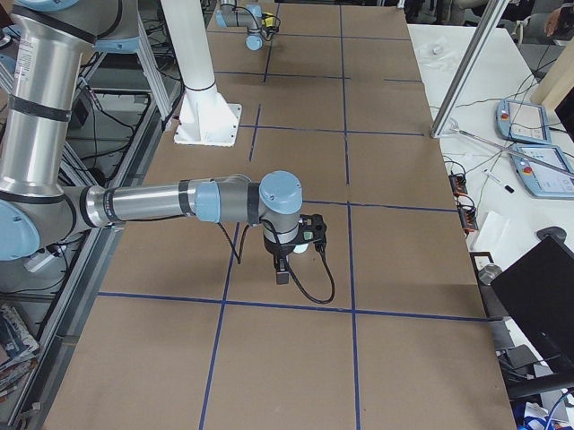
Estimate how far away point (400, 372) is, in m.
0.91
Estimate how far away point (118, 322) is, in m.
0.99
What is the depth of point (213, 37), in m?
1.91
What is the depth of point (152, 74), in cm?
127.1
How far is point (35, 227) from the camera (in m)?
0.58
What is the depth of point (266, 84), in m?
1.67
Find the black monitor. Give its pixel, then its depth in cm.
(539, 289), 82.2 cm
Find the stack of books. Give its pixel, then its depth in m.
(18, 347), 1.525 m
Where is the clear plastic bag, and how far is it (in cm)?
(435, 55), 196.2 cm
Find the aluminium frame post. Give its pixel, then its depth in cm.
(492, 15), 101.5 cm
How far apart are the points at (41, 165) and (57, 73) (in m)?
0.16
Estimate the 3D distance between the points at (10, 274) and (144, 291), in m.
1.38
